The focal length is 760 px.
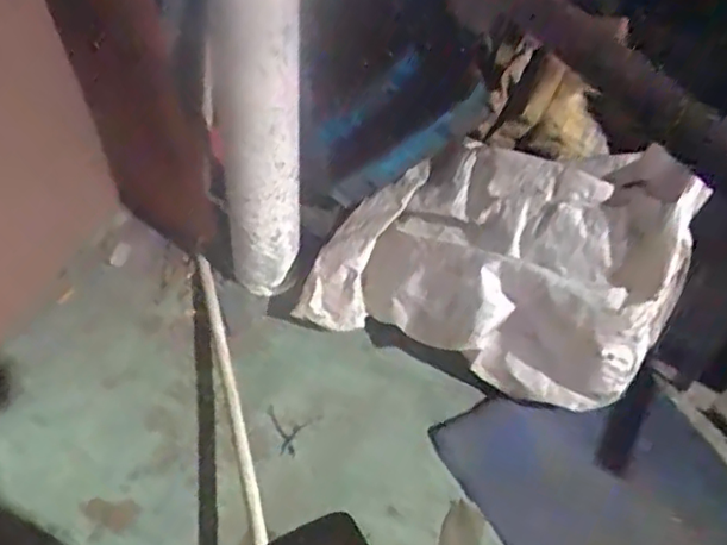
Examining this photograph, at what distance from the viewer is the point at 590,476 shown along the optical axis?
1.180m

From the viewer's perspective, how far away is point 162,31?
4.255ft

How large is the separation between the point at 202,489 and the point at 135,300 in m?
0.364

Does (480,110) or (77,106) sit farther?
(77,106)

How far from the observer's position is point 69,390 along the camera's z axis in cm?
117.1

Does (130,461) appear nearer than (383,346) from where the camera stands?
Yes

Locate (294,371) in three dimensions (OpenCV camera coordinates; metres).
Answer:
(-0.113, 0.163, 1.249)

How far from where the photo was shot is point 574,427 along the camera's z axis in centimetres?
118.6

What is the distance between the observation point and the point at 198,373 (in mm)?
1202

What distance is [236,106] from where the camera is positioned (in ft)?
3.486

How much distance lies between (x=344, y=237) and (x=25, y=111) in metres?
0.611

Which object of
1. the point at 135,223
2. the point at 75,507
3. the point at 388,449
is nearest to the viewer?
the point at 75,507

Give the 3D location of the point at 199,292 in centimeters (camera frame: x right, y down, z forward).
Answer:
(-28.1, 3.4, 129.6)

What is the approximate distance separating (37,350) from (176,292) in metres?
0.241

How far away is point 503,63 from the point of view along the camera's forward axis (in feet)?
4.396

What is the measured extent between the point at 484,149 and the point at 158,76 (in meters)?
0.581

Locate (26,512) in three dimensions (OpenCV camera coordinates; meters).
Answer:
(-0.469, 0.334, 1.044)

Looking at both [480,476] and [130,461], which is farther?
[480,476]

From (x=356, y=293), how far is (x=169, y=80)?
0.501 m

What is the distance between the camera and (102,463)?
43.46 inches

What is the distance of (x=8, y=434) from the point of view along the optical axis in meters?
1.099

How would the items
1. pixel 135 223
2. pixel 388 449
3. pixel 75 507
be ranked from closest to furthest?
pixel 75 507 → pixel 388 449 → pixel 135 223

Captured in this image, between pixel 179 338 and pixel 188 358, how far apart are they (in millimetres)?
45
